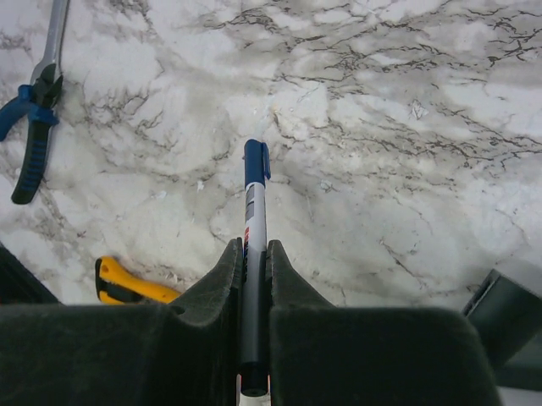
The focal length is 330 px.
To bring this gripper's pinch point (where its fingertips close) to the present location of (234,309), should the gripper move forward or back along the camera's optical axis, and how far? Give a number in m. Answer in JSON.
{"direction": "back", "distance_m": 0.055}

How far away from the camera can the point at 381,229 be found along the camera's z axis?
0.20 metres

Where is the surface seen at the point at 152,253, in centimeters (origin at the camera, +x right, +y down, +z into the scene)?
(-10.3, 4.0, 27.9)

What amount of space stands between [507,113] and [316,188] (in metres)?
0.11

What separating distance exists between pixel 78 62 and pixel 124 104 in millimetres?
90

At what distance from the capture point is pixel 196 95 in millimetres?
263

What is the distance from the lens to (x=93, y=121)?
1.052 ft

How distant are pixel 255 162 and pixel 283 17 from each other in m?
0.12

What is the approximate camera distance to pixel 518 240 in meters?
0.17

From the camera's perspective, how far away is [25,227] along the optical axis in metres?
0.37

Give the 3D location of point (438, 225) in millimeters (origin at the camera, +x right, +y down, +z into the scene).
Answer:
(91, 11, 182)

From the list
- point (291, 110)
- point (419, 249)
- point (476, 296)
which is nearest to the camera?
point (476, 296)

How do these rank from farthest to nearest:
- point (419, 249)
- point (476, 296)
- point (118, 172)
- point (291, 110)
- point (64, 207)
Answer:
1. point (64, 207)
2. point (118, 172)
3. point (291, 110)
4. point (419, 249)
5. point (476, 296)

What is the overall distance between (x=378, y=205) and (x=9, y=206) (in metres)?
0.42

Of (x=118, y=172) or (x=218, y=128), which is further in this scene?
(x=118, y=172)

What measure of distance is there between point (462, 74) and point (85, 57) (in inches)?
13.31

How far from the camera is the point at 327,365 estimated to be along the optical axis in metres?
0.03

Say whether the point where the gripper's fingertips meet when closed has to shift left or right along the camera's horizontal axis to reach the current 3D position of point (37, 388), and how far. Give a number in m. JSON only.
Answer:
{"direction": "left", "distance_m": 0.016}

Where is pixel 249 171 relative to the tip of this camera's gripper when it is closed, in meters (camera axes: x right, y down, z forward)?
(-0.007, -0.038, 0.033)

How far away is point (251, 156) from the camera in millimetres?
190

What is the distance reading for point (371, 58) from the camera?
0.20 metres

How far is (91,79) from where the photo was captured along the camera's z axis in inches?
12.79

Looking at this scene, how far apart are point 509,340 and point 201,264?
194 millimetres

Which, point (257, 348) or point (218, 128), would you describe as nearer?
point (257, 348)

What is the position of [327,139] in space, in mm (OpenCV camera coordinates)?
(34, -43, 213)

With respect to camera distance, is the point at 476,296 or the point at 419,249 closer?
the point at 476,296

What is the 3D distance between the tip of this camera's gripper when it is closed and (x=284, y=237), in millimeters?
76
